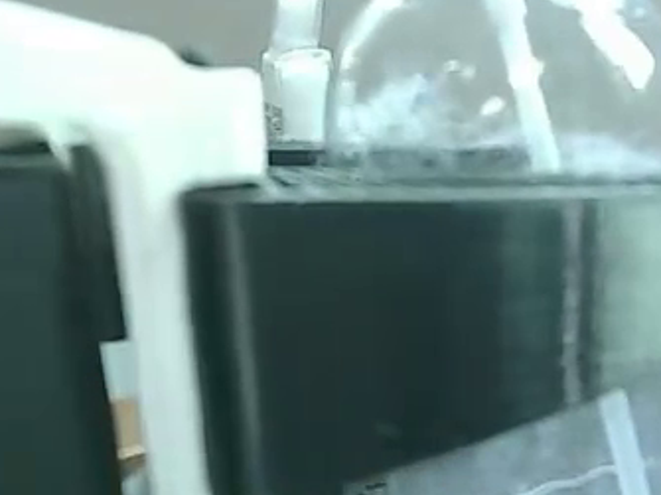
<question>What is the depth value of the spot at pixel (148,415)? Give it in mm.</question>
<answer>63 mm.</answer>
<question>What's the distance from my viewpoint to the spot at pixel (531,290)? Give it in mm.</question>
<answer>64 mm.</answer>
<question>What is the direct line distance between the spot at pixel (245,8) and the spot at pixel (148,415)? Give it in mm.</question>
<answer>536 mm.</answer>
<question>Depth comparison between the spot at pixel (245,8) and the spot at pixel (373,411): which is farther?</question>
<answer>The spot at pixel (245,8).</answer>
